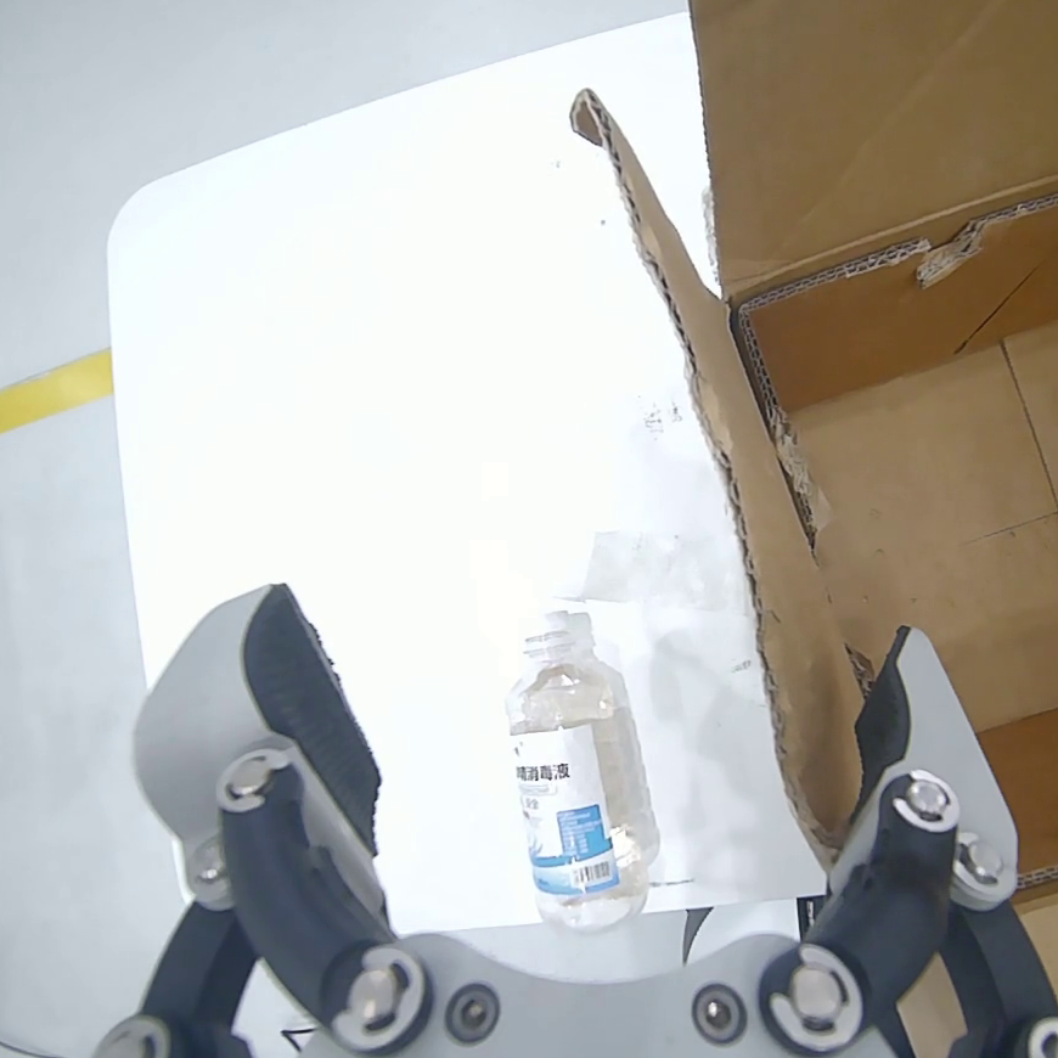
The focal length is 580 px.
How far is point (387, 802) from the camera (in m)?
0.39
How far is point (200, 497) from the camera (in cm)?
41.5
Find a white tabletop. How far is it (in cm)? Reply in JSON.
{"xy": [336, 382], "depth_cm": 40.2}
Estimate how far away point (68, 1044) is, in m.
1.13
